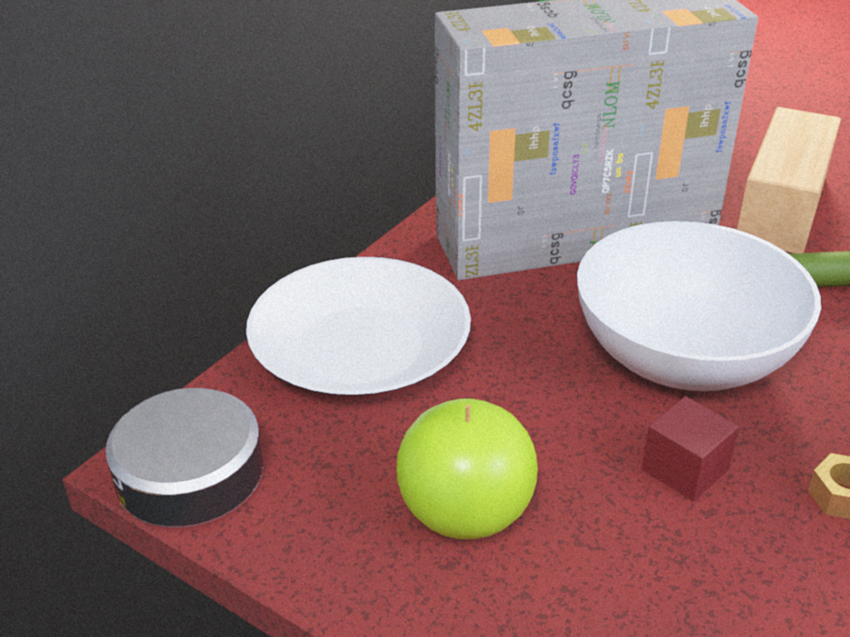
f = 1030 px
[INFO] 3D distance between the can seen at x=185, y=457 and the block seen at x=689, y=448: 28 cm.
[INFO] 3D distance between the spot at pixel x=183, y=498 and the bowl seen at x=696, y=303: 37 cm.
[INFO] 3D distance between the plate seen at x=358, y=325 and the spot at pixel x=713, y=160: 28 cm.
[INFO] 3D distance between the spot at pixel x=316, y=385 and the spot at pixel x=79, y=612: 63 cm.
[INFO] 3D distance between the spot at pixel x=290, y=142 and the spot at pixel x=428, y=254: 40 cm.
[INFO] distance from camera to the block seen at x=689, y=448: 57 cm.
[INFO] the can seen at x=185, y=457 z-depth: 57 cm.
[INFO] depth difference (the spot at pixel x=729, y=213 farther than the bowl seen at x=696, y=303): 11 cm.
